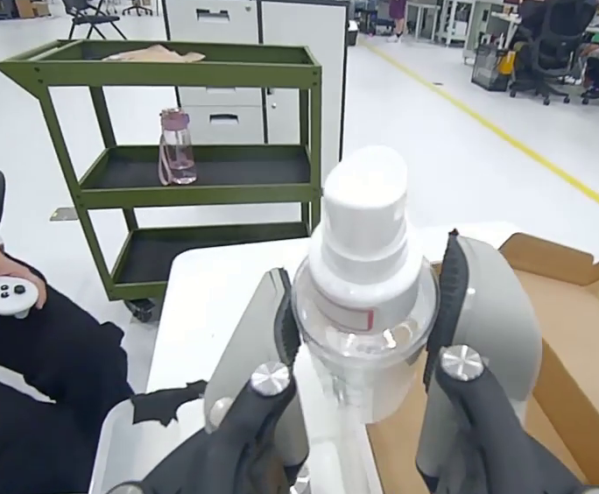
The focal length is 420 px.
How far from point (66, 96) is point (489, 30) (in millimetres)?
3691

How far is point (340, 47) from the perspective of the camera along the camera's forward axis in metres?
1.786

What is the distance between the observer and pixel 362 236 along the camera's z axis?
0.087 meters

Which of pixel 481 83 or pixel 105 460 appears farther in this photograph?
pixel 481 83

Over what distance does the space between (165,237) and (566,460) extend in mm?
1532

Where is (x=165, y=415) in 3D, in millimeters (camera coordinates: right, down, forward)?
(-111, 138, 360)

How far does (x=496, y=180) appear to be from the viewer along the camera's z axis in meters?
2.219

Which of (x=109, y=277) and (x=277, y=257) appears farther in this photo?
(x=109, y=277)

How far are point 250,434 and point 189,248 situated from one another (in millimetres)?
1580

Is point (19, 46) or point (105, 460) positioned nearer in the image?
point (105, 460)

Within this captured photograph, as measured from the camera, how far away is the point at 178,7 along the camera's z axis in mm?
1681

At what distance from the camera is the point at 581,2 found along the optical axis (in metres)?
2.942

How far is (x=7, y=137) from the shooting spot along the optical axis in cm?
289.7

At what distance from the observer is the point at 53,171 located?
2512 mm

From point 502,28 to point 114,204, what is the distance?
3.925 m

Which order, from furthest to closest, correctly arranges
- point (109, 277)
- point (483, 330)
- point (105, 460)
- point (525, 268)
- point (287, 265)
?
1. point (109, 277)
2. point (287, 265)
3. point (525, 268)
4. point (105, 460)
5. point (483, 330)

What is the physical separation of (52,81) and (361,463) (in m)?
1.106

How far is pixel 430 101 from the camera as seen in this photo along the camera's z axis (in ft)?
11.541

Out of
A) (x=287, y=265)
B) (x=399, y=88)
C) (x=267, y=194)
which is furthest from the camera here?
(x=399, y=88)

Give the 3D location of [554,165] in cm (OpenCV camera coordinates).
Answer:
(155.3, -51.5, 237.0)

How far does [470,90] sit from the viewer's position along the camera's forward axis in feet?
12.552

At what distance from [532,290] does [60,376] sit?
2.479 ft

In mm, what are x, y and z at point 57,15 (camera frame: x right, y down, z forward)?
(-3109, -2979, 6003)
